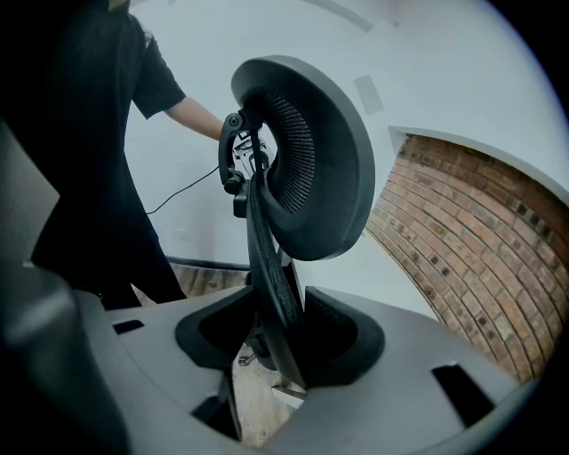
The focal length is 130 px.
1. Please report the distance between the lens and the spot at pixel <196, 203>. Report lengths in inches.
Estimated at 30.9 in.
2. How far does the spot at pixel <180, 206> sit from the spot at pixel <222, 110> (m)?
They're about 0.653 m apart.
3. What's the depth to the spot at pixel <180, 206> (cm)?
Maybe 77.4 cm.
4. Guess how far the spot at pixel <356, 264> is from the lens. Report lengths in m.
I'd estimate 0.567 m.
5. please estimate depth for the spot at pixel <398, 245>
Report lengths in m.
That's 0.630 m.
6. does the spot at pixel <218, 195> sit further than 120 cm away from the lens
Nope
